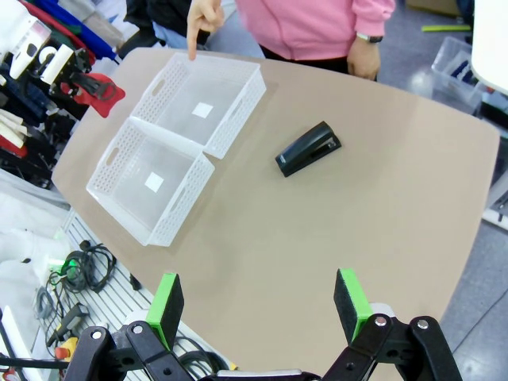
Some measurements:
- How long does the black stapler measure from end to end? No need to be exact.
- approximately 0.11 m
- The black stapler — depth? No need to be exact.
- approximately 0.47 m
